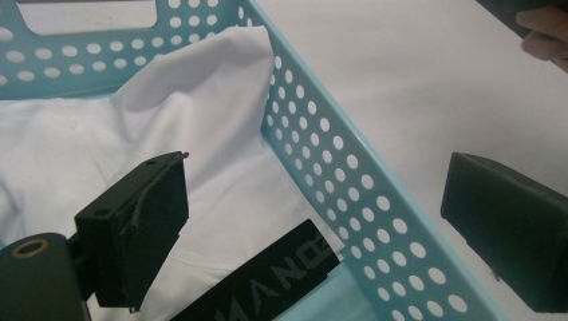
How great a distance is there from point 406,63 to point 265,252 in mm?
333

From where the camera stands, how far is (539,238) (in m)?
0.069

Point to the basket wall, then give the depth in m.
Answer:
(335, 166), 0.191 m

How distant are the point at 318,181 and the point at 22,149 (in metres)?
0.188

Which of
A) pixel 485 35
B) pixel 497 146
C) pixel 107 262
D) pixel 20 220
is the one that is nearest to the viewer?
pixel 107 262

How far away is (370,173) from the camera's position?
0.555ft

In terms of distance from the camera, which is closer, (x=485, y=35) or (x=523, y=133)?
(x=523, y=133)

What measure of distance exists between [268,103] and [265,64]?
34 millimetres

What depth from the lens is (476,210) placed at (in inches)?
3.34

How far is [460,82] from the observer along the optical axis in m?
0.414

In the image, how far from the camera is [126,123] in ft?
0.685

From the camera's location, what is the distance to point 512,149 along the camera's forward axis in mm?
362

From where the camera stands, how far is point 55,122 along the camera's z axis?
0.636ft

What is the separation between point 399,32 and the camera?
43.8cm

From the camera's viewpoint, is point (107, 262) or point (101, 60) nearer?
point (107, 262)

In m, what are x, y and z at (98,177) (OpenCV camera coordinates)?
(-0.121, 0.011, 0.189)

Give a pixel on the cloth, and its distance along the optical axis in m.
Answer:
[135, 121], 0.210 m

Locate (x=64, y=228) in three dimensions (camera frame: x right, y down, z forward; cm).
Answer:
(-12.6, 3.9, 16.5)

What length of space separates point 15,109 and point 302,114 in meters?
0.190
